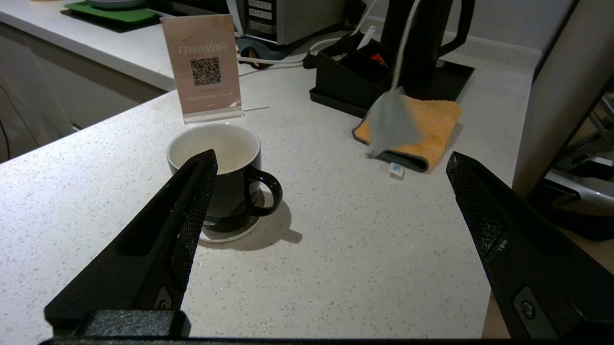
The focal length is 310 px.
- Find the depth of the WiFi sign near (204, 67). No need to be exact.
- Around 0.49 m.
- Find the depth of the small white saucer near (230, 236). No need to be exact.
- Around 0.34 m.
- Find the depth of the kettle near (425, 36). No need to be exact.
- Around 0.62 m.
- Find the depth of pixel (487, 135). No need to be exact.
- Around 0.53 m.
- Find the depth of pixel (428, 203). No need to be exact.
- Around 0.40 m.
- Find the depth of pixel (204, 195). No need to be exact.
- Around 0.10 m.
